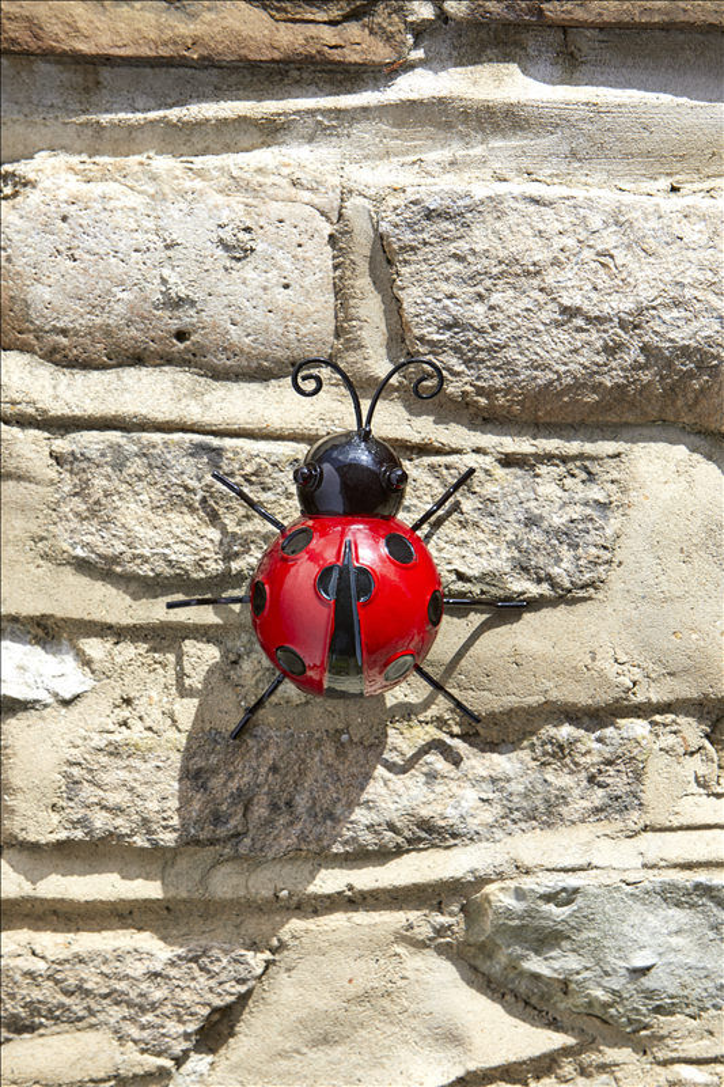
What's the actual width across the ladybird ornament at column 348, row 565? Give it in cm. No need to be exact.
20 cm
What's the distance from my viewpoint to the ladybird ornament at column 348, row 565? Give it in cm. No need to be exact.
57 cm
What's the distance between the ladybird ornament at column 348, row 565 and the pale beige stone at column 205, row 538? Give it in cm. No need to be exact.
11 cm
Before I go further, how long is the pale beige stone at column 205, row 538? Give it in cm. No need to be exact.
35 cm
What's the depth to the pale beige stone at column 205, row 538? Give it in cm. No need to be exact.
63 cm
